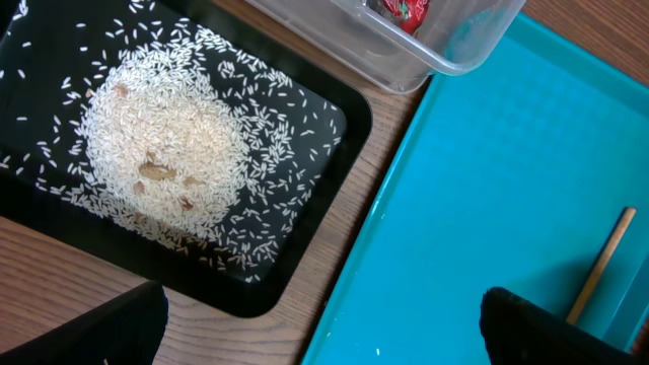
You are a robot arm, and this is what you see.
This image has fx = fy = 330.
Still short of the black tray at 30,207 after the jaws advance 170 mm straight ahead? nope
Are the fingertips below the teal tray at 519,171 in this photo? yep
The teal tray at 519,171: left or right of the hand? right
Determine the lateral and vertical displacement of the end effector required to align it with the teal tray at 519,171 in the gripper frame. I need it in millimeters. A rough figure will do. 176 mm right, then 49 mm down
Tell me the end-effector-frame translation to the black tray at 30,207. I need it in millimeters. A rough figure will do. 213 mm left, then 47 mm down, then 132 mm forward
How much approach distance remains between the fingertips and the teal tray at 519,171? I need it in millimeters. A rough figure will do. 201 mm
